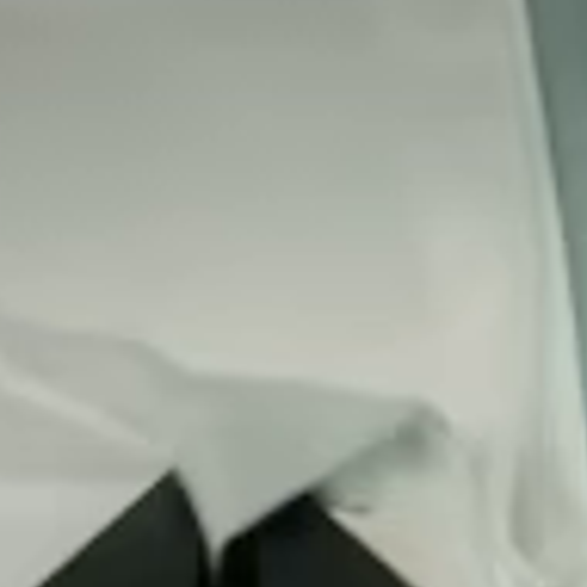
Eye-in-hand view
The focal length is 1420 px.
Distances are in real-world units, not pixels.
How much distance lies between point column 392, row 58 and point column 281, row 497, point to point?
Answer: 68 mm
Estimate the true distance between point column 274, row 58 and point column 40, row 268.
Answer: 71 mm
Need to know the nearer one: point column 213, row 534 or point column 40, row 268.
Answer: point column 213, row 534
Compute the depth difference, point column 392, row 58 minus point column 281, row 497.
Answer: 29 mm
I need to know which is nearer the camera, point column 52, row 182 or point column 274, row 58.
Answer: point column 274, row 58
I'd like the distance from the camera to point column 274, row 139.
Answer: 224 mm
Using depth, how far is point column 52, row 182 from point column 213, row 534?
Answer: 100 mm
